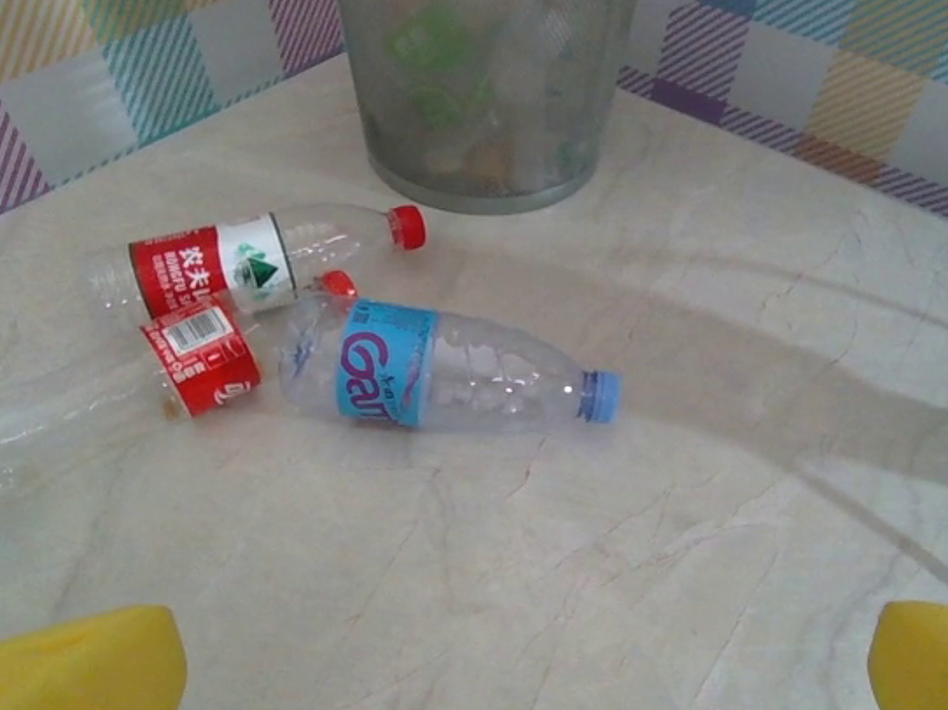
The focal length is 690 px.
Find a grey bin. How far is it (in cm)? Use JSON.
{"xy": [485, 60], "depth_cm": 47.0}
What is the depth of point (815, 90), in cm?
68.3
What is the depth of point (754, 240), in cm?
57.2
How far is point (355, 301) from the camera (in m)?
0.40
